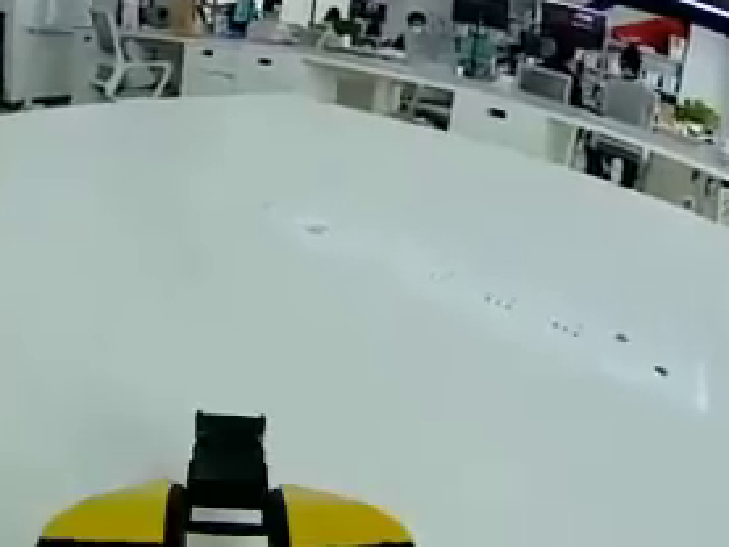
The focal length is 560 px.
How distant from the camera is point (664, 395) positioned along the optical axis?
24.5cm

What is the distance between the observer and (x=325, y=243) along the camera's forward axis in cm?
34.0

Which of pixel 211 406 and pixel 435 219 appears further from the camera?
pixel 435 219

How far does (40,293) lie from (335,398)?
0.468 ft

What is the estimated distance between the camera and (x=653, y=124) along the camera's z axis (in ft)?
11.310

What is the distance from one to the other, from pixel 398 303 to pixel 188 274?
0.354 ft

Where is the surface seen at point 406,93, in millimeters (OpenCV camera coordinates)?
(309, -1164, 3492)

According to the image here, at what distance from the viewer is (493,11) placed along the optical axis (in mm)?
4648

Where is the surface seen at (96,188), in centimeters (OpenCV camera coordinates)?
(-19.1, -6.2, 36.1)

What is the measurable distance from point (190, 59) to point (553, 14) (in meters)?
3.274

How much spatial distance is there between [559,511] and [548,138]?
2124mm

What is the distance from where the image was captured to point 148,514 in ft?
0.292

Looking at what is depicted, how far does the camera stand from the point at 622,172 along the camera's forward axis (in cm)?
412.9

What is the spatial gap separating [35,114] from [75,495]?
585 mm

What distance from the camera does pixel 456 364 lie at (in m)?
0.240

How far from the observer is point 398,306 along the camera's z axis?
28.1 cm

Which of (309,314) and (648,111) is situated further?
(648,111)

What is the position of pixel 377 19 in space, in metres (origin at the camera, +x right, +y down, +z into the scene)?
(0.210, -2.318, 4.742)

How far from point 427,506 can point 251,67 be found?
2.775 m

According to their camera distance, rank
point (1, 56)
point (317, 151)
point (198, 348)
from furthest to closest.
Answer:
point (1, 56), point (317, 151), point (198, 348)

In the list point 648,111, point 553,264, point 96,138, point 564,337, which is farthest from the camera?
point 648,111

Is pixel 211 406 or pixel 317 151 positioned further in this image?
pixel 317 151

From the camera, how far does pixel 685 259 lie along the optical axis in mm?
472
